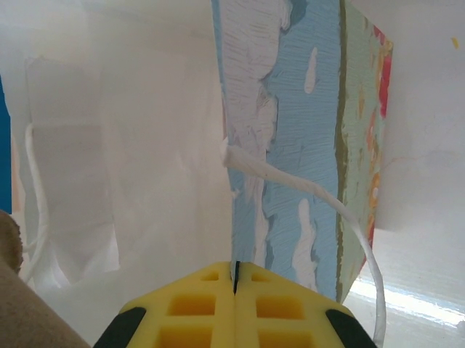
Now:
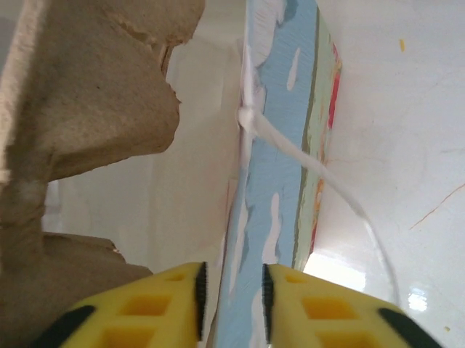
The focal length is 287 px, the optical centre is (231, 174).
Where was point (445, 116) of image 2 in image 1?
out of view
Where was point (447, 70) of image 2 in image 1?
out of view
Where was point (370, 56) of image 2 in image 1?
[422, 58]
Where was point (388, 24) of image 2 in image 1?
[437, 26]
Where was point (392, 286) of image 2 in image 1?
out of view
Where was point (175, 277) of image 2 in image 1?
on the gripper
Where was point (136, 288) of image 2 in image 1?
on the gripper
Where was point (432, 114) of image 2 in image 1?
out of view
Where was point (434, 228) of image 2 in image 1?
out of view
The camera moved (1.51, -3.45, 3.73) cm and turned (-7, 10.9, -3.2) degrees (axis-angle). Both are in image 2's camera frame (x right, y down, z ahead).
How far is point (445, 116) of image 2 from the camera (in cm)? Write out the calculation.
Match in image 1: out of view, so can't triangulate
Estimated depth ≈ 25.8 cm
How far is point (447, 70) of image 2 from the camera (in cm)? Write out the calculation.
Match in image 1: out of view, so can't triangulate
Estimated depth ≈ 25.4 cm
